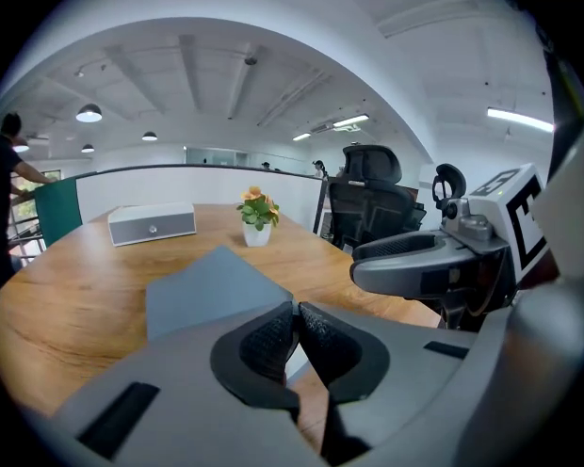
Prompt: If you stretched a string from the point at 285,103 straight to the point at 246,108, how long would it be, in meters?
Response: 1.44 m.

Prompt: Report the depth value at the point at 305,114. Measure in meters.
Response: 3.95 m.

Prompt: Please tell me whether the point at 256,187 or the point at 205,115 is farther from the camera.
Response: The point at 205,115.

Prompt: Is the point at 319,277 nearer the camera than the point at 246,108 is?
Response: Yes.

Prompt: quick q: the point at 285,103 under 2 m from the cam?
Response: No.

Prompt: Estimate how far from the lens the point at 316,204 is. Measure in meters.
Response: 1.18 m.

